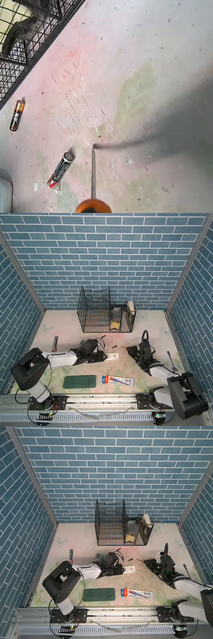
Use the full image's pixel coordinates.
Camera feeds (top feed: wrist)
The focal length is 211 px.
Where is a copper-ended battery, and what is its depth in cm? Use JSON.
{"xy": [17, 115], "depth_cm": 29.5}
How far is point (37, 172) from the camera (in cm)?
25.7
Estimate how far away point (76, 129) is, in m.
0.20
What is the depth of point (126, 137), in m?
0.16
